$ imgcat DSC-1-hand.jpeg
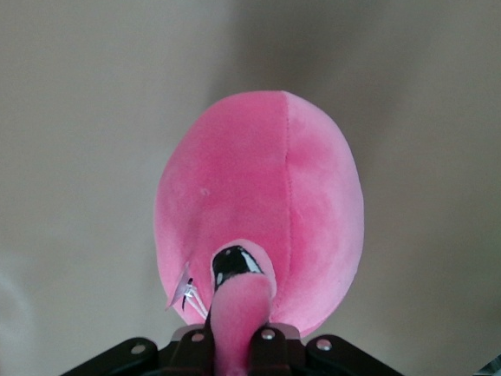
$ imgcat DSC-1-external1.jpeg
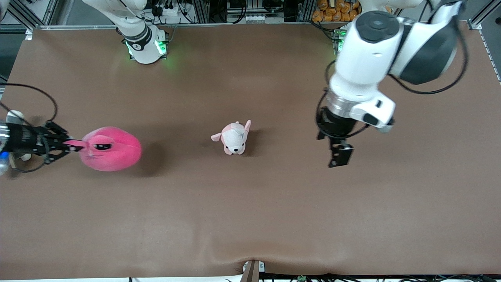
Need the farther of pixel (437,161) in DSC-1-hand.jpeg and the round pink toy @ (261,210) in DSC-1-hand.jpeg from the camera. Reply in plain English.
Between the round pink toy @ (261,210) in DSC-1-hand.jpeg and pixel (437,161) in DSC-1-hand.jpeg, the one that lies farther from the camera is pixel (437,161) in DSC-1-hand.jpeg.

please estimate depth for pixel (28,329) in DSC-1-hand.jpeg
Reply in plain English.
The camera depth at pixel (28,329) in DSC-1-hand.jpeg is 69.2 cm.

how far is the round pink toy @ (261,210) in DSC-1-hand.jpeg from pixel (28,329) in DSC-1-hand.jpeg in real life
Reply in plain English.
Pixel (28,329) in DSC-1-hand.jpeg and the round pink toy @ (261,210) in DSC-1-hand.jpeg sit about 74.9 cm from each other.

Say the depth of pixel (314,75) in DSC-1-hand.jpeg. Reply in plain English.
Pixel (314,75) in DSC-1-hand.jpeg sits 39.8 cm from the camera.

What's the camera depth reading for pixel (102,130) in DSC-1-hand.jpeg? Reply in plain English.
The camera sees pixel (102,130) in DSC-1-hand.jpeg at a depth of 43.6 cm.

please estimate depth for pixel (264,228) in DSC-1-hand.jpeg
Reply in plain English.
The camera depth at pixel (264,228) in DSC-1-hand.jpeg is 16.0 cm.

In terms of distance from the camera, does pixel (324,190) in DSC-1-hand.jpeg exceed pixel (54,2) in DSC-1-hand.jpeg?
no

